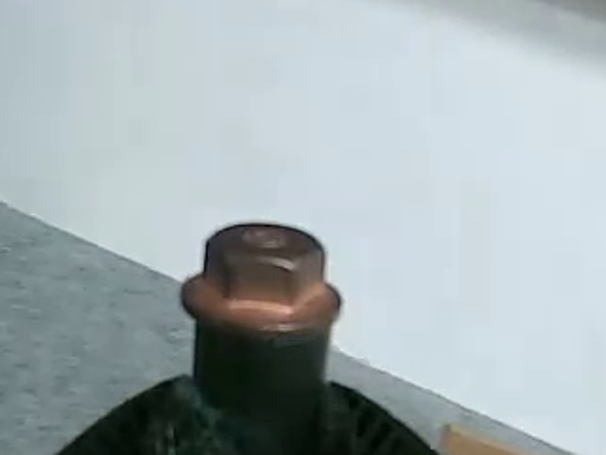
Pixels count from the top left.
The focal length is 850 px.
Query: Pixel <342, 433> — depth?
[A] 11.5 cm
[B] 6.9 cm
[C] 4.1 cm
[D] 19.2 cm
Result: A
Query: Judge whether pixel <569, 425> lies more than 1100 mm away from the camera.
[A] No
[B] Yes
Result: A
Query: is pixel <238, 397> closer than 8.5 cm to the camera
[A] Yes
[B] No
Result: B
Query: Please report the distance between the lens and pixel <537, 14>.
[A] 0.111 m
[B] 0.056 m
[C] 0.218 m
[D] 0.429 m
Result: D
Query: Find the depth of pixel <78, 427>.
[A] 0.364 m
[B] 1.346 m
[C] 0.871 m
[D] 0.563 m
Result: A
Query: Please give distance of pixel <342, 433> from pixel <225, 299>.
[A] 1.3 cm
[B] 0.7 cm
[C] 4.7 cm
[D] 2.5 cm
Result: D
